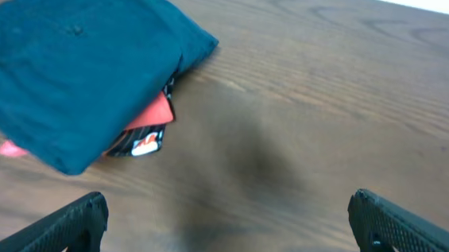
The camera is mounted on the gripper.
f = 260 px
How far is the red garment @ <152, 114> in front of your fingers, counting only the direction they point? In millimeters, please. Leave out the unit. Answer: 210
distance from fingertips to the black printed garment @ <135, 141>? In millimeters, please. Leave out the unit. Answer: 247
Lateral shift needed to align the end effector with the red garment @ <152, 114>? In millimeters, please. Leave out the unit. Count right as positive. Answer: -93
